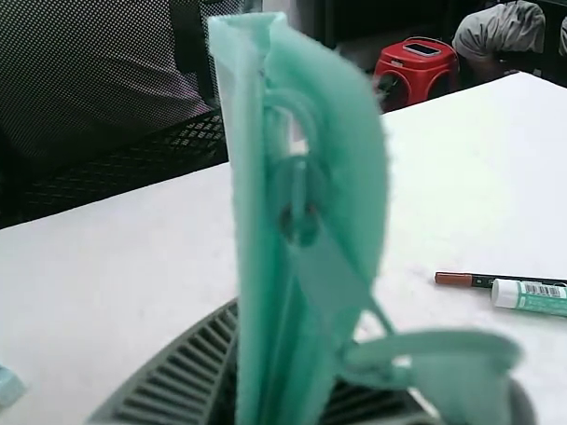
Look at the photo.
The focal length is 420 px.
Question: Depth to point (506, 133), please. Measure in cm. Digits only.
Answer: 48.0

Question: Point (47, 228) is how far from the camera, in cm? Digits only.
Answer: 39.9

Question: How far back from the lens is point (530, 370), in cm? Digits only.
Answer: 25.4

Question: Depth of point (87, 343) from the viewer, in cm? Digits only.
Answer: 29.4

Question: Estimate the camera's range to point (510, 291). Measure in cm. Digits only.
Answer: 28.8

Question: Tell me the distance from the viewpoint to point (57, 243). Measure in cm. Digits only.
Answer: 38.0

